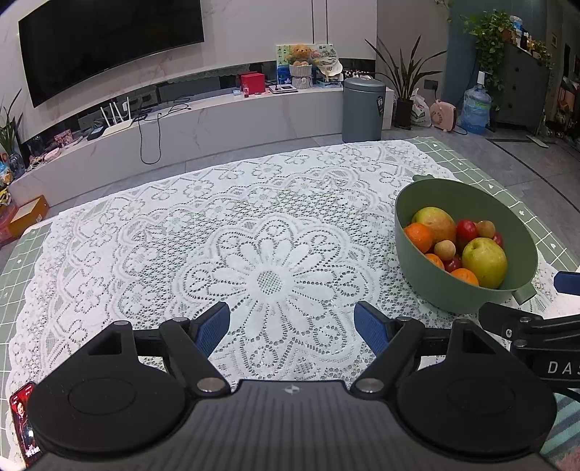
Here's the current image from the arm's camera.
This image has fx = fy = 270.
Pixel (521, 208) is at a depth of 1.3 ft.
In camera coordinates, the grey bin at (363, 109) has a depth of 4.5 ft.
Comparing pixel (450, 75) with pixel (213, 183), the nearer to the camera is pixel (213, 183).
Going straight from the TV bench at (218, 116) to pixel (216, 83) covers 1.1 ft.
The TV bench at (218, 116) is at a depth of 4.5 ft.
